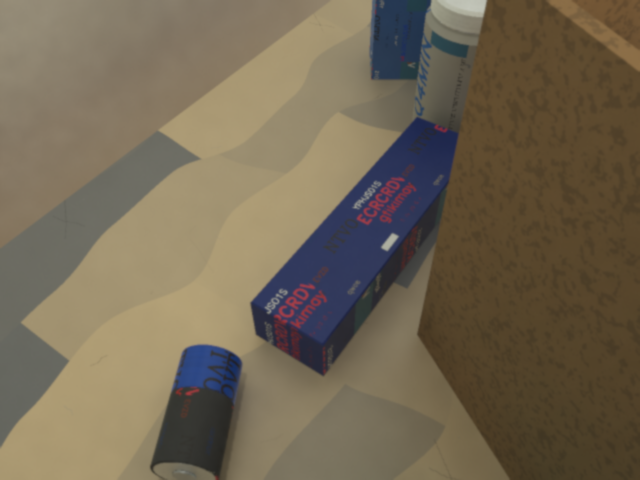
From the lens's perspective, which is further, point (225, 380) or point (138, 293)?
point (138, 293)

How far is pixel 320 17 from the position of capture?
1.888ft

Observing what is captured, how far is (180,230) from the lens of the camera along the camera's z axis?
41.3 centimetres

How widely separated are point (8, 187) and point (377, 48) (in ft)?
1.029

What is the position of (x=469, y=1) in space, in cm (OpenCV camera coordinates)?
(9.2, -14.6, 38.1)

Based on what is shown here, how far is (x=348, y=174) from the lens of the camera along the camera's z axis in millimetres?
444

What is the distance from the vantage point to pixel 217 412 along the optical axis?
0.302m

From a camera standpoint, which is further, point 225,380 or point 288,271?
point 288,271

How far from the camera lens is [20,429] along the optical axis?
327mm

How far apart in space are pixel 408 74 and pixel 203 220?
214 mm

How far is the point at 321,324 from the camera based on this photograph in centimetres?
32.5

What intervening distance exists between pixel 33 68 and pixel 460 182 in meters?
0.361

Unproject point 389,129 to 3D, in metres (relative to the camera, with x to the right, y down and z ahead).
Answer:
(0.053, -0.084, 0.475)

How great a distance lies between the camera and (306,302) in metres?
0.333

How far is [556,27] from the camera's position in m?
0.175

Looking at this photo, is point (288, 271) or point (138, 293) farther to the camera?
point (138, 293)
